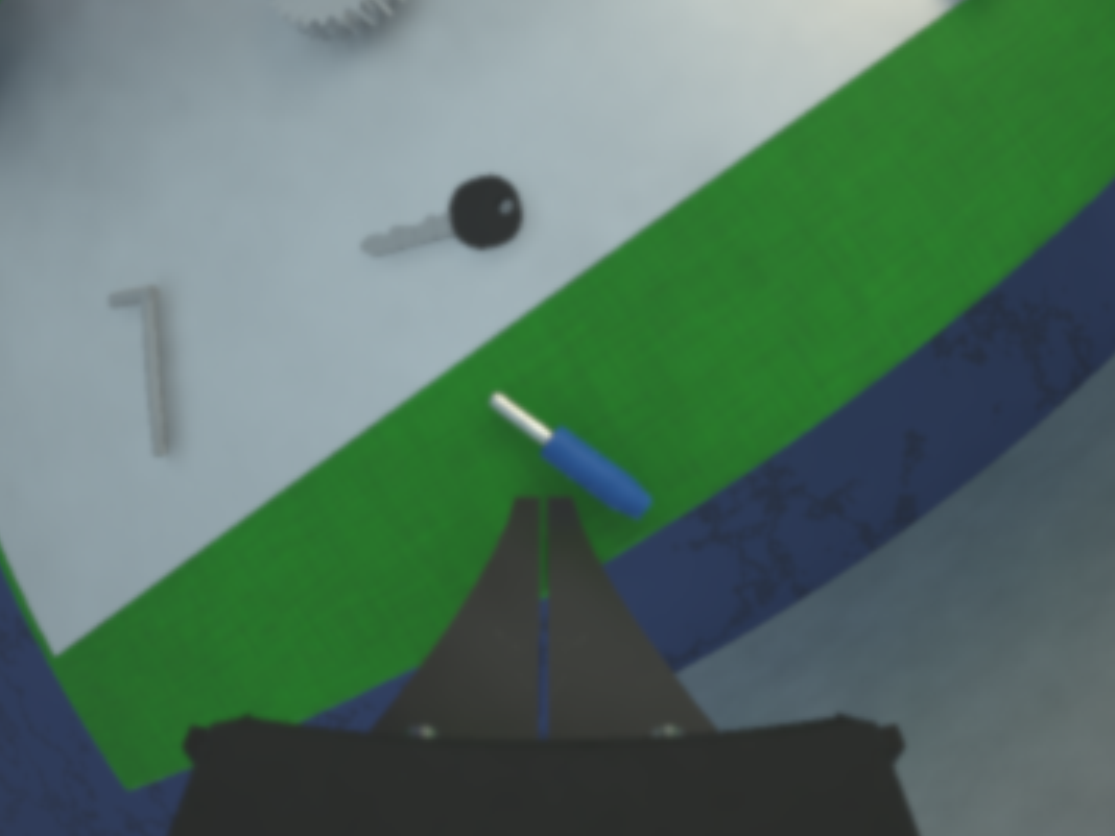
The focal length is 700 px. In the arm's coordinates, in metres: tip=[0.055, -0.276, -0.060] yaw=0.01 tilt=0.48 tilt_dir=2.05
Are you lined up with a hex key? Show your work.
Hex key: at (151, 358)
Going straight down, the gripper lands at: (548, 503)
Error right in the picture: about -0.129 m
Error up in the picture: about 0.035 m
Picture right, in the arm's axes = (cos(yaw), sin(yaw)) = (cos(0.01), sin(0.01)) = (1.000, 0.010)
Picture up, in the arm's axes = (-sin(yaw), cos(yaw)) = (-0.010, 1.000)
Move = error right * picture right + error up * picture up = -0.129 * (1.000, 0.010) + 0.035 * (-0.010, 1.000) = (-0.129, 0.034) m
Goal = tip + move = (0.055, -0.276) + (-0.129, 0.034) = (-0.074, -0.242) m
Distance to move = sqrt((-0.129)^2 + 0.034^2) = 0.133 m
Lined up (within 0.02 m)? 0.133 >= 0.02, so no
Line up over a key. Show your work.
Key: at (461, 220)
Going straight down, the gripper lands at: (548, 503)
Error right in the picture: about -0.021 m
Error up in the picture: about 0.072 m
Picture right, in the arm's axes = (cos(yaw), sin(yaw)) = (cos(0.01), sin(0.01)) = (1.000, 0.010)
Picture up, in the arm's axes = (-sin(yaw), cos(yaw)) = (-0.010, 1.000)
Move = error right * picture right + error up * picture up = -0.021 * (1.000, 0.010) + 0.072 * (-0.010, 1.000) = (-0.022, 0.072) m
Goal = tip + move = (0.055, -0.276) + (-0.022, 0.072) = (0.033, -0.204) m
Distance to move = sqrt((-0.022)^2 + 0.072^2) = 0.075 m
Lined up already (within 0.02 m)? 0.075 >= 0.02, so no
